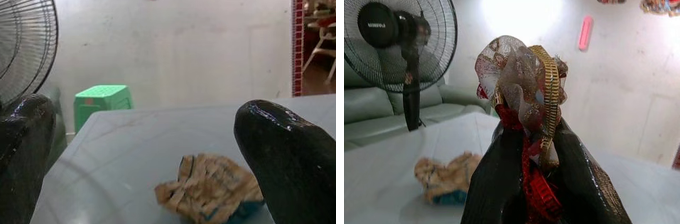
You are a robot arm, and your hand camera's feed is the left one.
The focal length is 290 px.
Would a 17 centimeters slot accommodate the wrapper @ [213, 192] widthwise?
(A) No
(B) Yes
(B) Yes
